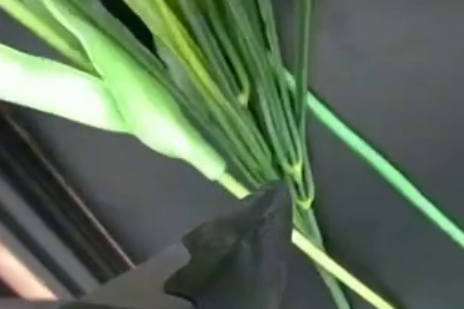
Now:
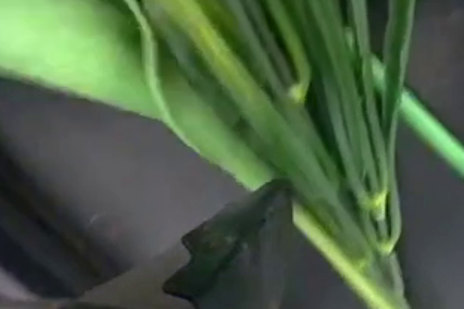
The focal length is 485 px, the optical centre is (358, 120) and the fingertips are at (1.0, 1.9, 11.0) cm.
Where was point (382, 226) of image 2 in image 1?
[301, 187]
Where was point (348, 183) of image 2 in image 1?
[276, 156]
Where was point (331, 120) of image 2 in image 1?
[264, 113]
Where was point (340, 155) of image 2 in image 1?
[270, 138]
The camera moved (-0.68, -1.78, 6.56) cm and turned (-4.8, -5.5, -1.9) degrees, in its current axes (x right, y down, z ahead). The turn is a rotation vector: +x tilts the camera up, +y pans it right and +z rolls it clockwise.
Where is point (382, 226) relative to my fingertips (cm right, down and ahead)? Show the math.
In image 1: (301, 187)
Lens distortion: small
With the camera's turn undone = (301, 187) rotated by (4.8, 5.5, 1.9) degrees = (347, 145)
Parallax in y = 145 - 226 = -81 px
Pixels from centre = 145 - 120 = 25 px
Depth = (focal length * move down - pixels from centre * move ahead) / parallax = (485 * (-1.78) - 25 * 6.56) / (-81) = (-863.3 - 164) / (-81) = -1027.3 / (-81) = 12.7 cm
Right of the camera = (x - centre x) * depth / focal length = (382 - 358) * 12.7 / 485 = 0.6 cm
Down from the camera = (y - centre y) * depth / focal length = (226 - 120) * 12.7 / 485 = 2.8 cm
Offset = (right, down, depth) - fingertips = (0.6, 2.8, 12.7) - (1.0, 1.9, 11.0) = (-0.4, 0.9, 1.7) cm
If I closed now, would that point be between the fingertips? maybe
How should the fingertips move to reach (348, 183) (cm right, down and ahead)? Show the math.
In image 1: (276, 156)
Lens distortion: small
With the camera's turn undone = (276, 156) rotated by (4.8, 5.5, 1.9) degrees = (323, 113)
Parallax in y = 113 - 183 = -70 px
Pixels from centre = 113 - 120 = -7 px
Depth = (focal length * move down - pixels from centre * move ahead) / parallax = (485 * (-1.78) - (-7) * 6.56) / (-70) = (-863.3 - (-45.92)) / (-70) = -817.38 / (-70) = 11.7 cm
Right of the camera = (x - centre x) * depth / focal length = (348 - 358) * 11.7 / 485 = -0.2 cm
Down from the camera = (y - centre y) * depth / focal length = (183 - 120) * 11.7 / 485 = 1.5 cm
Offset = (right, down, depth) - fingertips = (-0.2, 1.5, 11.7) - (1.0, 1.9, 11.0) = (-1.2, -0.4, 0.7) cm
If I closed now, would that point be between the fingertips? maybe
